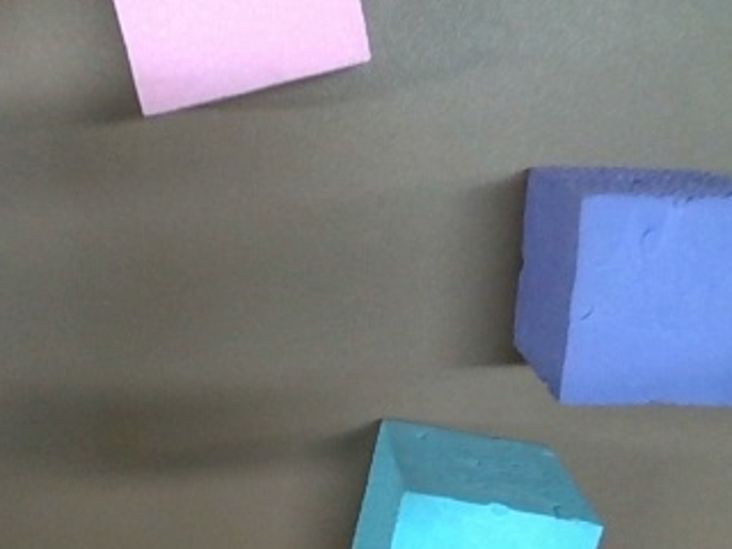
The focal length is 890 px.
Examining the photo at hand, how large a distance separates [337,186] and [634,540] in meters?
0.172

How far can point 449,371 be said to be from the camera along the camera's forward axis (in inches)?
12.27

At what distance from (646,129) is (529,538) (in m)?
0.136

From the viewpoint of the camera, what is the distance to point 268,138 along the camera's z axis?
0.289 meters

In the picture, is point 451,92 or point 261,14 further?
point 451,92

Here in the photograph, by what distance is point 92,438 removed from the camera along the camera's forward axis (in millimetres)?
306

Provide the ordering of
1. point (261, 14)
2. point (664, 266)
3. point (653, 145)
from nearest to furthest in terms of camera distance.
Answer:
1. point (261, 14)
2. point (664, 266)
3. point (653, 145)

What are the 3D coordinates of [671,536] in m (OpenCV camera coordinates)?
(0.113, 0.097, 0.333)

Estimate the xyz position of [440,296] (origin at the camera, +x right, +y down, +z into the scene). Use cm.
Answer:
(2.5, 0.8, 30.6)

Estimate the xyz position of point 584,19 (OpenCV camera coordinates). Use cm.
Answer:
(6.7, -7.8, 29.0)

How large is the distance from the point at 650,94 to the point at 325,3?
0.406 feet

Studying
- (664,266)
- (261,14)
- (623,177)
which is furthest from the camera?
(623,177)

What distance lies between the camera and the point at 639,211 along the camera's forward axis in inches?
9.65

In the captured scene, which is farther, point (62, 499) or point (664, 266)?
point (62, 499)

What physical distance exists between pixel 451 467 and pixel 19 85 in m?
0.185

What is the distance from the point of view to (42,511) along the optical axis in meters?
0.311

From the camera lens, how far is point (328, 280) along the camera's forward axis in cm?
30.1

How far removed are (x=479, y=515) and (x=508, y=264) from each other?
0.088 metres

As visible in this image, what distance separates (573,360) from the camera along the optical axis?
252 mm

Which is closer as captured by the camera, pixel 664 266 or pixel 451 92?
pixel 664 266

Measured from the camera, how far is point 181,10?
0.222m

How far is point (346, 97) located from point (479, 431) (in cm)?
12.5

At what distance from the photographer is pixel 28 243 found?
0.290 m
